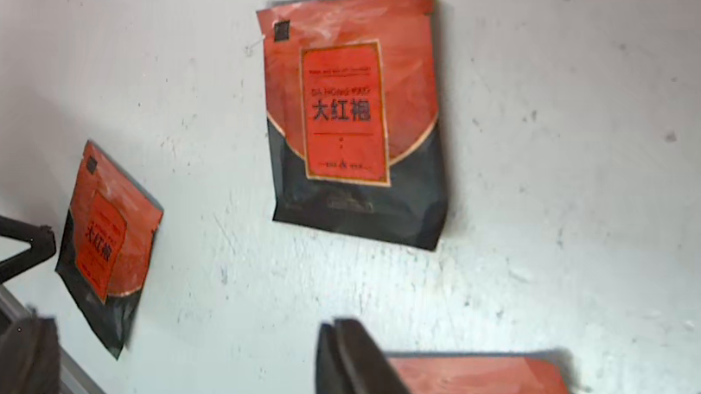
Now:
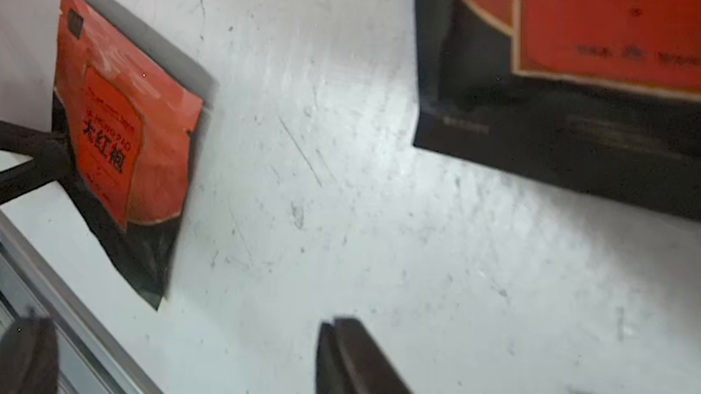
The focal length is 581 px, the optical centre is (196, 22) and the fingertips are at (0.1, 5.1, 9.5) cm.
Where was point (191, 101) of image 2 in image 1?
[155, 211]
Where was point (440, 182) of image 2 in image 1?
[287, 241]
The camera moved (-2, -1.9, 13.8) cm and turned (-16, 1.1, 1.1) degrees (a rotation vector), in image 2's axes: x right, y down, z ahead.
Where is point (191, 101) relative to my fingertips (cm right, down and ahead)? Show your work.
In image 1: (155, 211)
Lens distortion: small, but non-square pixels can throw off triangulation
Depth by eye ≈ 18.3 cm
Right of the camera ≈ -0.2 cm
Down from the camera ≈ 2.3 cm
From the fingertips = (right, down, depth) − fingertips = (-0.2, 2.3, 18.3) − (0.1, 5.1, 9.5) = (-0.3, -2.8, 8.8) cm
Would closing now pinch that exact spot? no
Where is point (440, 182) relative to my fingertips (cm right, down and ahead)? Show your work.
In image 1: (287, 241)
Lens distortion: small
Without the rotation = (287, 241) rotated by (16, -1.1, -1.1) degrees = (273, 67)
Shift in x = 273 − 440 = -167 px
Pixels from centre = 273 − 196 = 77 px
Depth = (focal length × move right − pixels from centre × move ahead) ÷ shift = (581 × (-2) − 77 × 13.8) ÷ (-167) = (-1162 − 1062.6) ÷ (-167) = -2224.6 ÷ (-167) = 13.3 cm
Right of the camera ≈ 5.6 cm
Down from the camera ≈ 3.4 cm
From the fingertips = (right, down, depth) − fingertips = (5.6, 3.4, 13.3) − (0.1, 5.1, 9.5) = (5.5, -1.7, 3.8) cm
Would closing now pinch that exact spot? no
